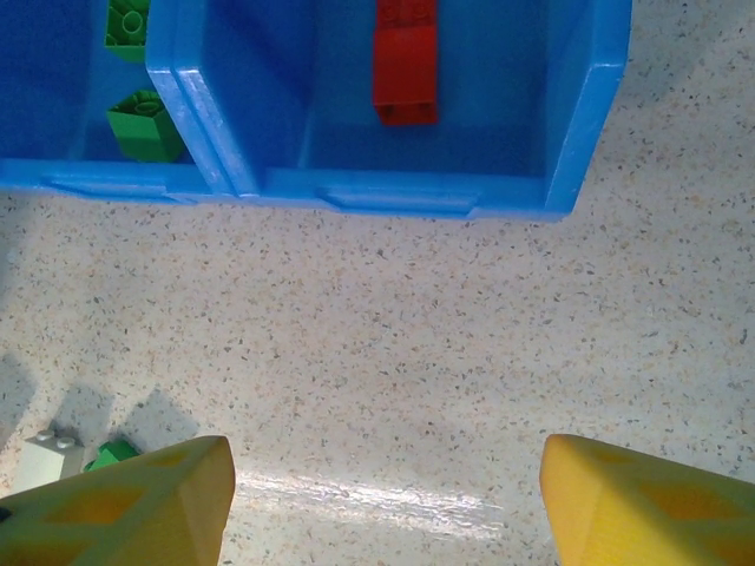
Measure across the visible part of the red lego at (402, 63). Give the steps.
Physical size ≈ 3.2 cm
Edge pixels: (373, 63), (437, 63)
Size in pixels = 437 − 373 = 64 px
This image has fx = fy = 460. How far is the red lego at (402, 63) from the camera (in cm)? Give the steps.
Depth = focal length × physical size ÷ size in pixels = 460 × 3.2 ÷ 64 = 23.0 cm
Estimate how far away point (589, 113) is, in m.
0.153
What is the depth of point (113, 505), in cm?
7.0
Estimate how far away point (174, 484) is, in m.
0.070
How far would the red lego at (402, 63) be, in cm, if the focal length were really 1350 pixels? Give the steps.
Depth = focal length × physical size ÷ size in pixels = 1350 × 3.2 ÷ 64 = 67.5 cm
